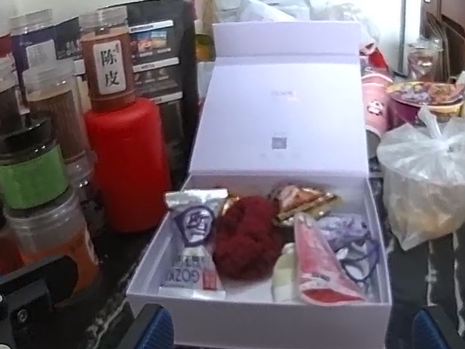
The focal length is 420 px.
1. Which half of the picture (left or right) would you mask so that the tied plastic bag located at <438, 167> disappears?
Right.
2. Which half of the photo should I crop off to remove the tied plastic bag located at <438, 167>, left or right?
Right.
